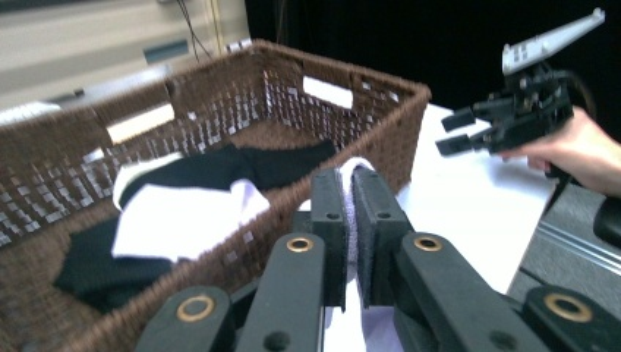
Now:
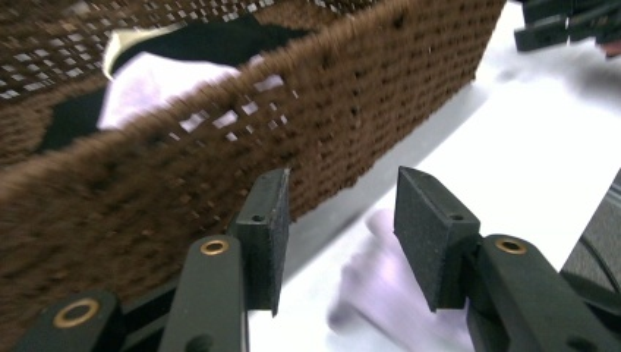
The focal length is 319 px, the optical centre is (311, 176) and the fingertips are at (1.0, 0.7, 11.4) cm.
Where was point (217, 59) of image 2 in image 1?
[206, 184]
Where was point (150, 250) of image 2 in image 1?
out of view
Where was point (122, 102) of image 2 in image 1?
[131, 228]
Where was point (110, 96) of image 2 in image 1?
[120, 225]
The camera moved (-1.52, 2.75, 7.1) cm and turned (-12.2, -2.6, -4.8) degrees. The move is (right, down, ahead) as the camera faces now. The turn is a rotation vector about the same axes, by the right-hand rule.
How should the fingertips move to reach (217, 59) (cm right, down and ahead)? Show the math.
Same point in image 1: (206, 184)
Lens distortion: small
Without the rotation = (206, 184) rotated by (12.2, 2.6, 4.8) degrees = (222, 107)
Disparity in y = 107 - 59 = 48 px
Pixels from centre = 107 - 176 = -69 px
Depth = (focal length × move down - pixels from centre × move ahead) / disparity = (319 × 2.75 - (-69) × 7.1) / 48 = (877.25 - (-489.9)) / 48 = 1367.15 / 48 = 28.5 cm
Right of the camera = (x - centre x) × depth / focal length = (217 - 311) × 28.5 / 319 = -8.4 cm
Down from the camera = (y - centre y) × depth / focal length = (59 - 176) × 28.5 / 319 = -10.5 cm
Offset = (right, down, depth) - fingertips = (-8.4, -10.5, 28.5) - (1.0, 0.7, 11.4) = (-9.4, -11.2, 17.1) cm
Is that point where the fingertips would close? no
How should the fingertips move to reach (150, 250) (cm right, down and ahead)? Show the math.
Same point in image 1: out of view, so can't triangulate
Depth ≈ 12.7 cm
Right of the camera = (x - centre x) × depth / focal length = (150 - 311) × 12.7 / 319 = -6.4 cm
Down from the camera = (y - centre y) × depth / focal length = (250 - 176) × 12.7 / 319 = 2.9 cm
Offset = (right, down, depth) - fingertips = (-6.4, 2.9, 12.7) - (1.0, 0.7, 11.4) = (-7.4, 2.2, 1.3) cm
Is that point where the fingertips would close? no
